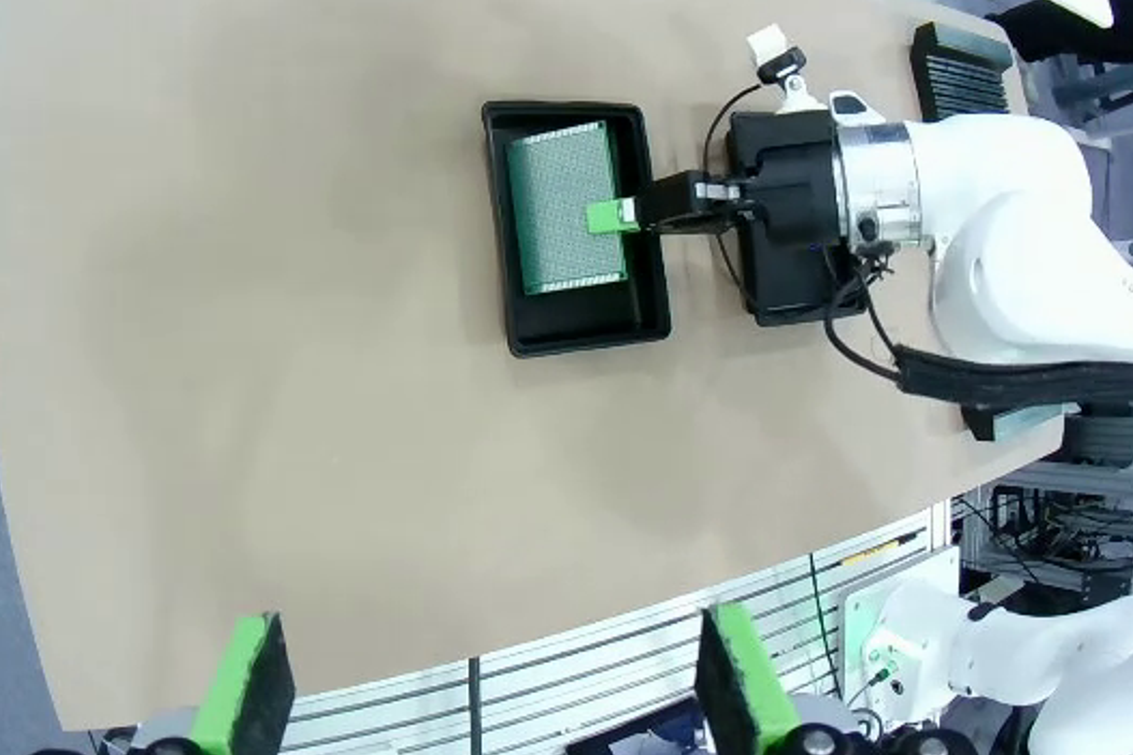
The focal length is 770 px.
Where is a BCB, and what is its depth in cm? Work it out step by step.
Location: (562, 211)
Edge pixels: (555, 131), (576, 287)
Size in pixels = √((576 - 555)² + (287 - 131)²) = 157 px
Real size ≈ 11.9 cm
Depth = focal length · real size / size in pixels = 770 · 11.9 / 157 = 58.4 cm
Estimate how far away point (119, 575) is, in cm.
48.7
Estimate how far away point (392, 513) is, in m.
0.555
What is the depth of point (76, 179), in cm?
46.9
